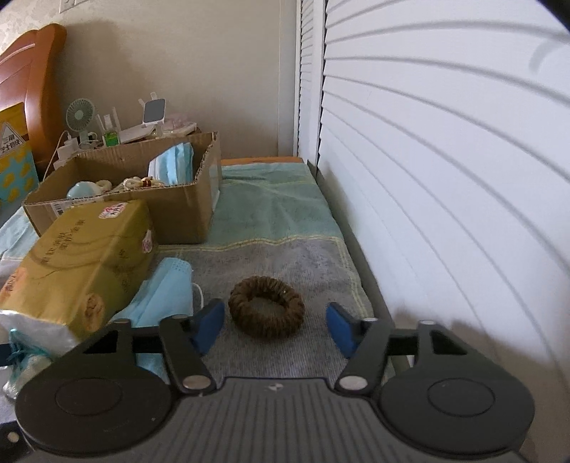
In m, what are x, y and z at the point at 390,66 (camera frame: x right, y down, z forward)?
(0.083, -0.130, 0.148)

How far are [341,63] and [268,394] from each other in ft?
1.050

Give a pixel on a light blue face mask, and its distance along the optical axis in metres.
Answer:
[164, 292], 0.153 metres

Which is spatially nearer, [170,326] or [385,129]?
[170,326]

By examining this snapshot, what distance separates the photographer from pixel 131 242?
0.178 metres

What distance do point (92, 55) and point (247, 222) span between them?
38.39 inches

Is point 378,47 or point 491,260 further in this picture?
point 378,47

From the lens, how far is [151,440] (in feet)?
0.115

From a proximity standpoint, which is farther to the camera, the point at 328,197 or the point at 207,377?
the point at 328,197

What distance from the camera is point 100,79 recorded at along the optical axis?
0.662m

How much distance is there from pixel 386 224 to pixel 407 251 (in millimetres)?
38

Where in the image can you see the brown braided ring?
[266, 312]

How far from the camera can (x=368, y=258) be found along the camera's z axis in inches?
9.05

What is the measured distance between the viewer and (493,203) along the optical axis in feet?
0.273

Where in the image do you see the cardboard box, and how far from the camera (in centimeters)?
(178, 214), 21.6 centimeters

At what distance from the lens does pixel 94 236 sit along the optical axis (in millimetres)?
155

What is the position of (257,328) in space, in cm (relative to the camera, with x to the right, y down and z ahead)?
(-1.1, 5.0, 15.1)

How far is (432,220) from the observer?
132mm

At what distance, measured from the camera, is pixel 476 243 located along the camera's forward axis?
0.096m

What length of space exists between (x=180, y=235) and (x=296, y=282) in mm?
115
